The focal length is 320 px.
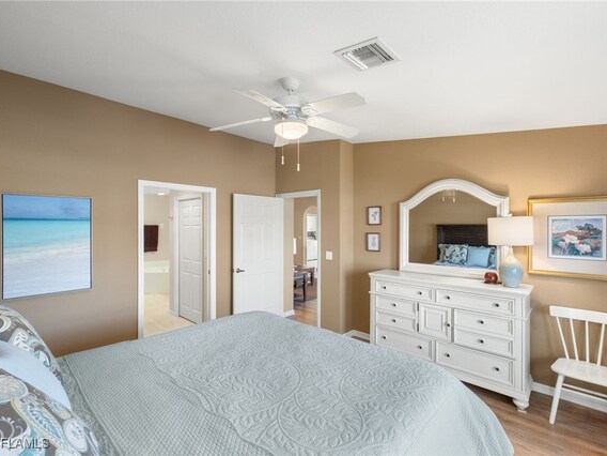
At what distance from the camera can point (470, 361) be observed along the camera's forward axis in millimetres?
2847

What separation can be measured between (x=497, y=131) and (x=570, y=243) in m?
1.27

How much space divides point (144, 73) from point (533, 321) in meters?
4.01

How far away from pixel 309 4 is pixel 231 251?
3.05 m

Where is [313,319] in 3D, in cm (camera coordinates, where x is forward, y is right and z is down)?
(506, 18, 147)

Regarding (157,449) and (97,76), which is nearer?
(157,449)

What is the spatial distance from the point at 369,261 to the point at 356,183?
105 cm

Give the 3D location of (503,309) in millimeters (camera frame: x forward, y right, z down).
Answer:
(2660, 1742, 709)

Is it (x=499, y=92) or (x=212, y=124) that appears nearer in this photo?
(x=499, y=92)

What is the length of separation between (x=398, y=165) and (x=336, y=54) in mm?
2182

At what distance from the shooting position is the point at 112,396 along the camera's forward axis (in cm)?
142

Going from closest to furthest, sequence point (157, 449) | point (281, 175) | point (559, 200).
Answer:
point (157, 449) < point (559, 200) < point (281, 175)

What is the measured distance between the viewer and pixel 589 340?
2708 millimetres

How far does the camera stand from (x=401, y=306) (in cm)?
329

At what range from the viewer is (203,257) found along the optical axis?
436cm

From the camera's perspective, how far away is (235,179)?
412cm

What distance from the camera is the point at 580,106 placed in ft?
7.93

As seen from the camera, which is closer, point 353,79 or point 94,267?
point 353,79

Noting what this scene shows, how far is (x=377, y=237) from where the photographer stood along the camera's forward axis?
3995 mm

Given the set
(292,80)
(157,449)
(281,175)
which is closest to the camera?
(157,449)

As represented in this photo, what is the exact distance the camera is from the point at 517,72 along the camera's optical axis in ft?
6.64

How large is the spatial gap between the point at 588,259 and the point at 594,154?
0.93 m

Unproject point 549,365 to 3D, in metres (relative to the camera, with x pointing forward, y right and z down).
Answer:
(2.88, 2.33, 1.30)
